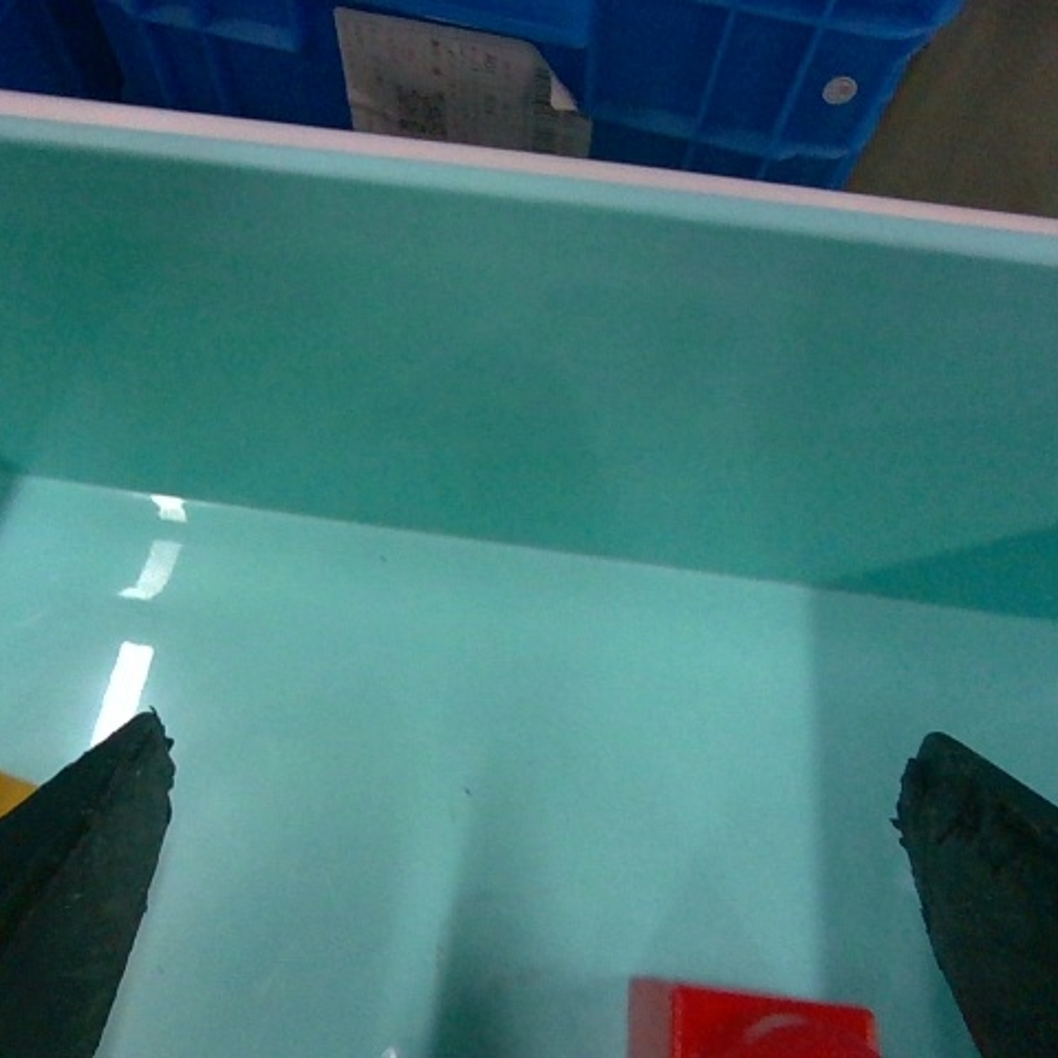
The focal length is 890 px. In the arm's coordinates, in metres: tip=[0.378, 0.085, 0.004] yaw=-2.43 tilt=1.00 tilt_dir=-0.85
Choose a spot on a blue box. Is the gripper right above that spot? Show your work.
Blue box: pixel (25, 45)
Where the gripper would land: (505, 856)
Error right in the image ≈ -0.186 m
Error up in the image ≈ 0.305 m
Image right, in the arm's axes = (cos(yaw), sin(yaw)) = (cos(-2.43), sin(-2.43)) = (-0.757, -0.653)
Image up, in the arm's axes = (-sin(yaw), cos(yaw)) = (0.653, -0.757)
Move = error right × image right + error up × image up = -0.186 × (-0.757, -0.653) + 0.305 × (0.653, -0.757) = (0.340, -0.109) m
Goal = tip + move = (0.378, 0.085) + (0.340, -0.109) = (0.718, -0.024) m
Length of the move = √(0.340² + (-0.109)²) = 0.357 m
Lined up (within 0.02 m)? 0.357 ≥ 0.02, so no
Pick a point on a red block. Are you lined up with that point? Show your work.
Red block: pixel (675, 1019)
Where the gripper would land: (505, 856)
Error right in the image ≈ 0.024 m
Error up in the image ≈ -0.029 m
Image right, in the arm's axes = (cos(yaw), sin(yaw)) = (cos(-2.43), sin(-2.43)) = (-0.757, -0.653)
Image up, in the arm's axes = (-sin(yaw), cos(yaw)) = (0.653, -0.757)
Move = error right × image right + error up × image up = 0.024 × (-0.757, -0.653) + (-0.029) × (0.653, -0.757) = (-0.037, 0.006) m
Goal = tip + move = (0.378, 0.085) + (-0.037, 0.006) = (0.341, 0.091) m
Length of the move = √((-0.037)² + 0.006²) = 0.037 m
Lined up (within 0.02 m)? 0.037 ≥ 0.02, so no
